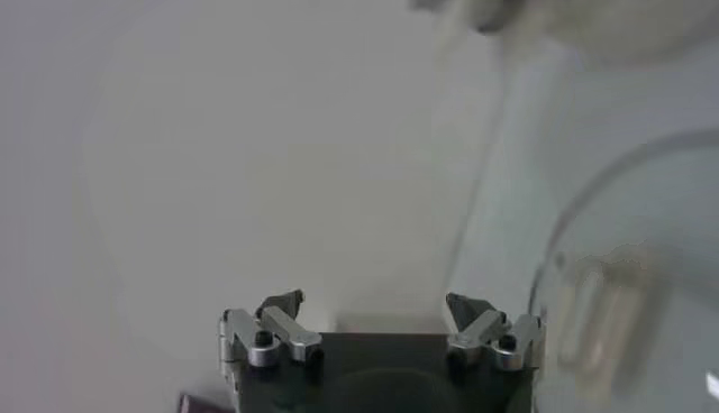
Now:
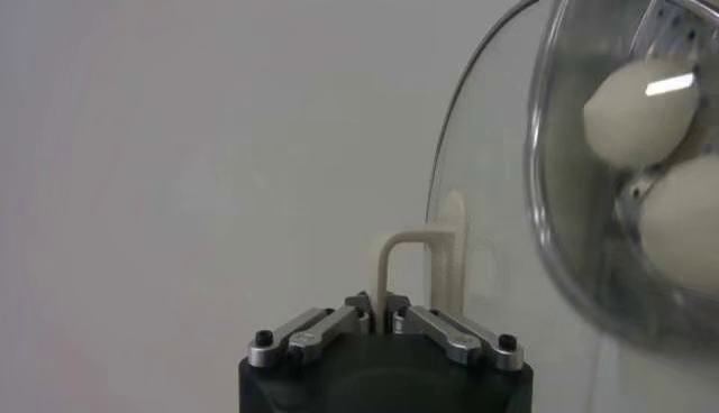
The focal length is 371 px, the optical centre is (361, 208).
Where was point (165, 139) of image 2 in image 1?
out of view
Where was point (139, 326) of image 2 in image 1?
[106, 118]
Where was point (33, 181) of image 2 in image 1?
out of view
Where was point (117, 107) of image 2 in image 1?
out of view
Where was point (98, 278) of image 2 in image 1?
[68, 71]
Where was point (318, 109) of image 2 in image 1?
out of view
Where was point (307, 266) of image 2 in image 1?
[253, 79]
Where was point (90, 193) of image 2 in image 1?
out of view
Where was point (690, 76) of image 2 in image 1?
out of view
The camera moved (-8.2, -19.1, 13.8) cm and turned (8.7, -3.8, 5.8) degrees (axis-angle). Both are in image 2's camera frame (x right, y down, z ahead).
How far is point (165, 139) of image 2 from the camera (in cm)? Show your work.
Match in image 1: out of view, so can't triangulate
Depth ≈ 52.7 cm
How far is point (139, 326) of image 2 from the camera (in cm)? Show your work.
Match in image 1: (106, 118)
Lens distortion: small
With the camera's turn undone = (106, 118) rotated by (-8.7, 3.8, -5.8) degrees = (141, 202)
Disparity in y = 202 - 326 = -124 px
Pixels from centre = 202 - 208 = -6 px
Depth = (focal length · move down - pixels from centre · move ahead) / disparity = (371 · (-19.1) - (-6) · 13.8) / (-124) = (-7086.1 - (-82.8)) / (-124) = -7003.3 / (-124) = 56.5 cm
